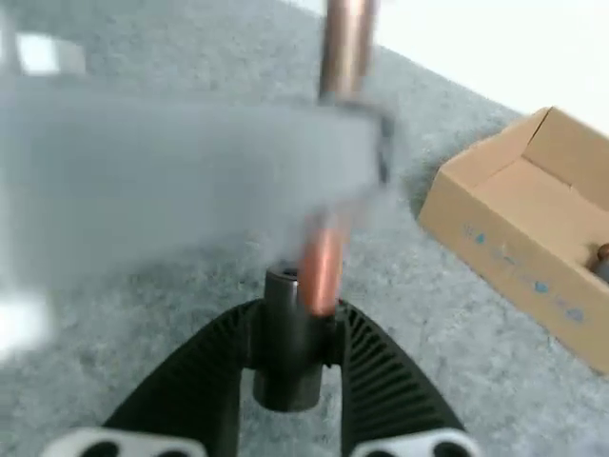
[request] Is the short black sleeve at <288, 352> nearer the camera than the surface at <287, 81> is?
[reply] Yes
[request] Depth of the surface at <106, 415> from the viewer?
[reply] 19.2 centimetres
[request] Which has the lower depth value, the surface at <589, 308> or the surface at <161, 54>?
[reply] The surface at <589, 308>
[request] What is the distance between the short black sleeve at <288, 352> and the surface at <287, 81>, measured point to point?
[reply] 34.1 centimetres
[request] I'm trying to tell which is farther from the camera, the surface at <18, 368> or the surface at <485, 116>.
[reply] The surface at <485, 116>
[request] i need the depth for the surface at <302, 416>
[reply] 20.4 centimetres
